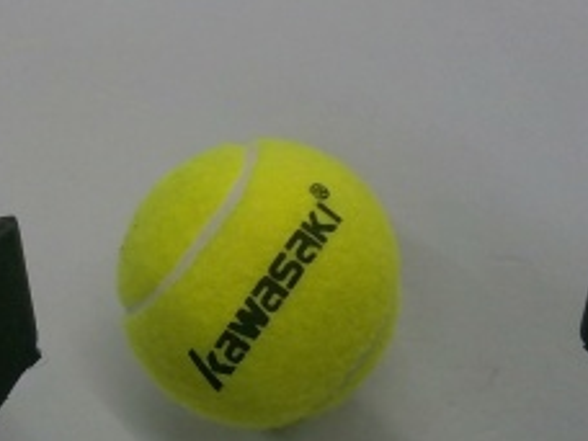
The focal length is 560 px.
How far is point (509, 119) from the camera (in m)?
0.211
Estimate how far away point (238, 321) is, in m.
0.106
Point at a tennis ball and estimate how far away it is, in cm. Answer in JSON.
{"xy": [259, 274], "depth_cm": 10.6}
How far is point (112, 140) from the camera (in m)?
0.210
